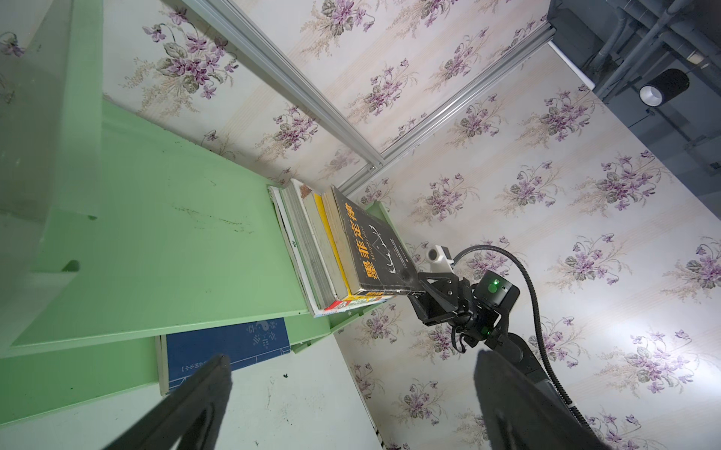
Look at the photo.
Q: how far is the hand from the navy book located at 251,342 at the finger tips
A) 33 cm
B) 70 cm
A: A
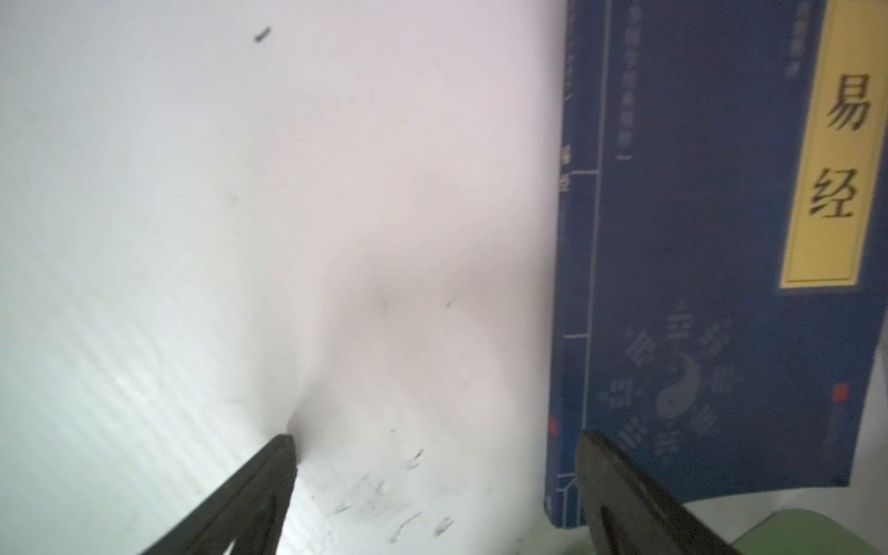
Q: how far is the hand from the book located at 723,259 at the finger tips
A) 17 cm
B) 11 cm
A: B
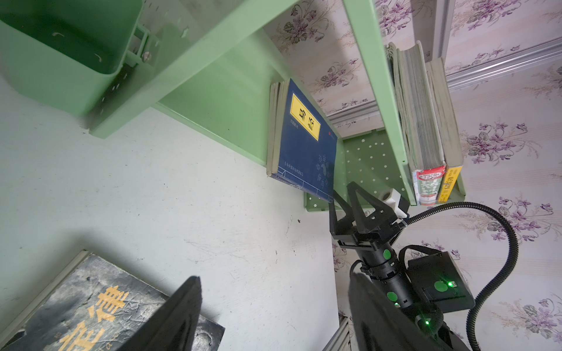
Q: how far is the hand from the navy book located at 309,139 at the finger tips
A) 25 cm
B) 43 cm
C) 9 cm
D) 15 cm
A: A
